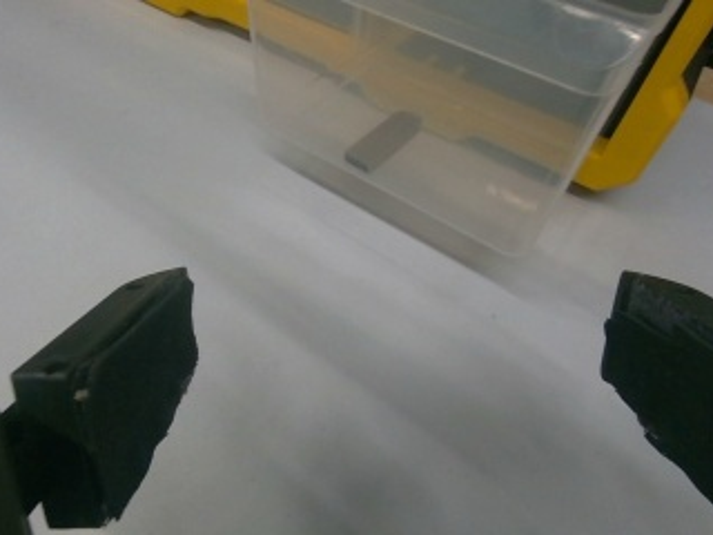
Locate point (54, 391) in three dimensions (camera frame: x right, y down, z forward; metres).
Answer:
(-0.038, 0.016, 0.059)

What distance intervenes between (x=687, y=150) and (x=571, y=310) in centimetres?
13.9

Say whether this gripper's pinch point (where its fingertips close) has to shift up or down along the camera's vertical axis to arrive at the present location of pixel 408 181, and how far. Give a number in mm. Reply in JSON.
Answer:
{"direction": "up", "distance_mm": 38}

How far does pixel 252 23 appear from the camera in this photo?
156mm

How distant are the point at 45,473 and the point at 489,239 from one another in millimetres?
140

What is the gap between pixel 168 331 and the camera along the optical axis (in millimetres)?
81

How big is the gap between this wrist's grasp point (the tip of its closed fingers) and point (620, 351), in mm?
48

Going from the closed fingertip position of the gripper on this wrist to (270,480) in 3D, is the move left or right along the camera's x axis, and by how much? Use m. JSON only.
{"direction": "left", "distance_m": 0.030}

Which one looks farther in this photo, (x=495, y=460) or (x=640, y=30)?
(x=495, y=460)

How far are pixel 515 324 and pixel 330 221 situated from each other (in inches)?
3.16

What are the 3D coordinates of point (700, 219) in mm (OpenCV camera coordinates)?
(154, -21, 217)

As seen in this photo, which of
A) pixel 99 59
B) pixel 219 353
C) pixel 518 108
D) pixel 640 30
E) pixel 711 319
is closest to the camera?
pixel 711 319

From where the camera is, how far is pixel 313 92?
162 millimetres

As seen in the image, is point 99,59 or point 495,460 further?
point 99,59

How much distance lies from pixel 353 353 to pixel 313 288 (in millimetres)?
29

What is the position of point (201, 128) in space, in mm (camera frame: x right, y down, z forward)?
(-72, -65, 224)

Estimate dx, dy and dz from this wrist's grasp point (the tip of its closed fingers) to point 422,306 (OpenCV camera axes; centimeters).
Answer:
(1.6, 0.6, 6.0)

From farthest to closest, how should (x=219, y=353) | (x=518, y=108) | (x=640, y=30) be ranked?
(x=219, y=353), (x=518, y=108), (x=640, y=30)

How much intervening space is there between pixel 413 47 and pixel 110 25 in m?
0.228

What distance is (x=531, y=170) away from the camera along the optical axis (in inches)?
5.40

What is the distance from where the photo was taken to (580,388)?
15.8cm

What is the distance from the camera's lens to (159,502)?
0.411 feet

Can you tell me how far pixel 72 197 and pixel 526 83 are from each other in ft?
0.560

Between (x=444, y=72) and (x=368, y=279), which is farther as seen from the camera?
(x=368, y=279)

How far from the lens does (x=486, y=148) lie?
14.0cm

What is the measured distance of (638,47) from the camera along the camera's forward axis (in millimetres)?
97

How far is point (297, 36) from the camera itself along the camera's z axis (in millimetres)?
149
